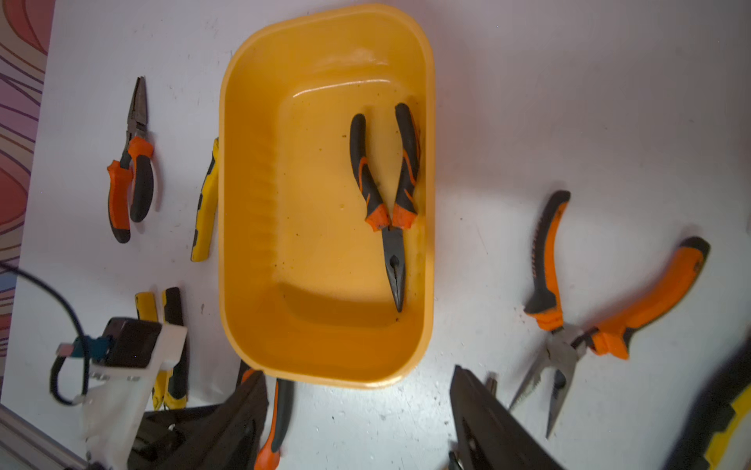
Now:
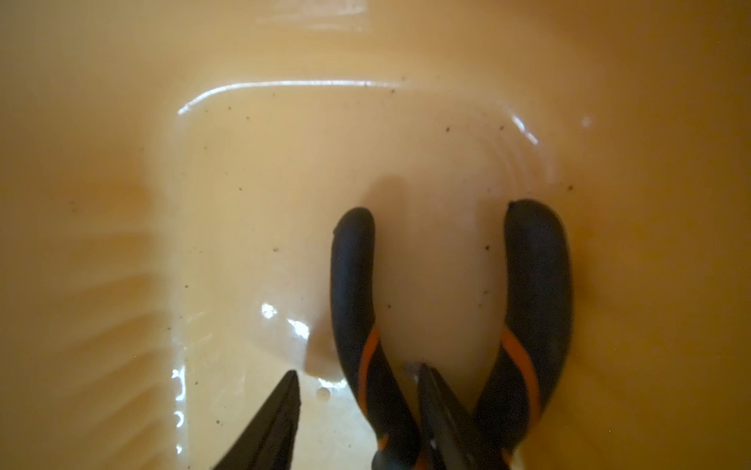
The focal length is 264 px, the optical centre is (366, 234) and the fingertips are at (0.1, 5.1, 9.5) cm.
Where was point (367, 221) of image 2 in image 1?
[362, 117]
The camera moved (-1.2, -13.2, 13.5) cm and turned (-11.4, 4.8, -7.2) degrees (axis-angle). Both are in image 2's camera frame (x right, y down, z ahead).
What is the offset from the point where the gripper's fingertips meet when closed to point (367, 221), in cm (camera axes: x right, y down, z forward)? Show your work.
In image 1: (362, 117)
Lens distortion: small, but non-square pixels can throw off triangulation
Estimated depth ≈ 7.7 cm
Right of the camera = (x - centre x) * depth / focal length = (367 - 366) * 7.7 / 264 = 0.0 cm
Down from the camera = (y - centre y) * depth / focal length = (221 - 234) * 7.7 / 264 = -0.4 cm
From the fingertips = (right, down, depth) - fingertips = (0.0, -0.4, 7.7) - (0.1, 5.1, 9.5) = (-0.1, -5.5, -1.8) cm
Between the fingers? no
